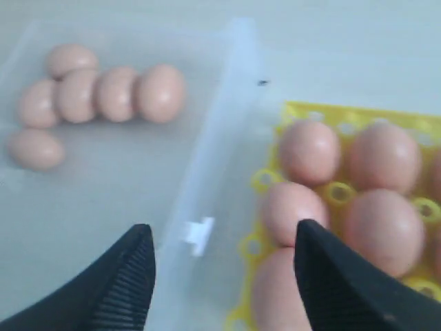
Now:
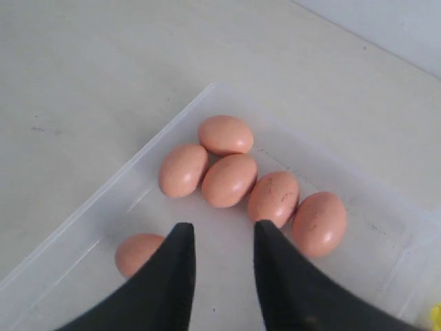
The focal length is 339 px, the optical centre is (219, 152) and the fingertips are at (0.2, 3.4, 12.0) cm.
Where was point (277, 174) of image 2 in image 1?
[115, 68]
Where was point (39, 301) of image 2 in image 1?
out of view
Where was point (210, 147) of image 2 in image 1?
[58, 76]
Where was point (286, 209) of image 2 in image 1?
[126, 92]
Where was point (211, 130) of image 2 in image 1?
[54, 64]
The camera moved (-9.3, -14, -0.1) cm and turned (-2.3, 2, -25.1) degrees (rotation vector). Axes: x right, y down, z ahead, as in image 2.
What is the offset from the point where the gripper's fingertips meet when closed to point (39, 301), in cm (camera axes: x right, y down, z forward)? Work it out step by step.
Same point in image 1: out of view, so can't triangulate
Depth by eye ≈ 30.7 cm
Right of the camera ≈ -16.1 cm
Down from the camera ≈ 13.4 cm
Offset = (right, down, depth) - fingertips = (-16.1, 13.4, 30.7) - (0.2, 3.4, 12.0) = (-16.3, 10.0, 18.7) cm
Would the fingertips close on that exact spot? no
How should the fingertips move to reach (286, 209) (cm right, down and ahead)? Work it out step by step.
Same point in image 1: (126, 92)
Lens distortion: small
Corrected for the turn = (126, 92) rotated by (2.3, -2, 25.1) degrees = (151, 41)
Disparity in y = 41 - 209 = -168 px
Pixels from centre = 41 - 152 = -111 px
Depth = (focal length * move down - pixels from centre * move ahead) / disparity = (339 * (-14) - (-111) * (-0.1)) / (-168) = (-4746 - 11.1) / (-168) = -4757.1 / (-168) = 28.3 cm
Right of the camera = (x - centre x) * depth / focal length = (286 - 219) * 28.3 / 339 = 5.6 cm
Down from the camera = (y - centre y) * depth / focal length = (209 - 152) * 28.3 / 339 = 4.8 cm
Offset = (right, down, depth) - fingertips = (5.6, 4.8, 28.3) - (0.2, 3.4, 12.0) = (5.4, 1.4, 16.3) cm
Would the fingertips close on that exact spot? no
